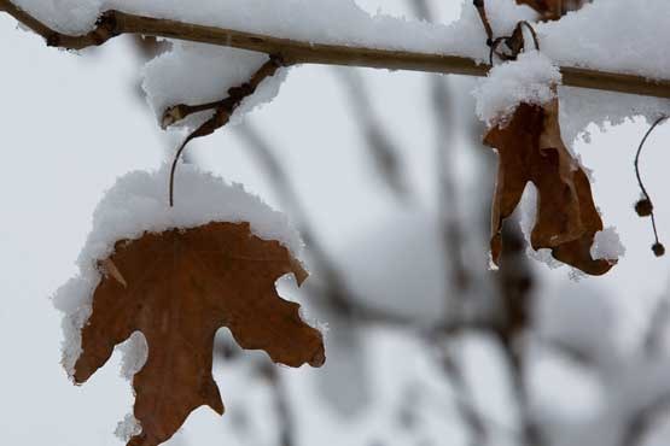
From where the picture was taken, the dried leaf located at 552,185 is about 72.6cm away.
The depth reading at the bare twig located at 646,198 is 81.1cm.
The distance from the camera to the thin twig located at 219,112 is 76.7cm.
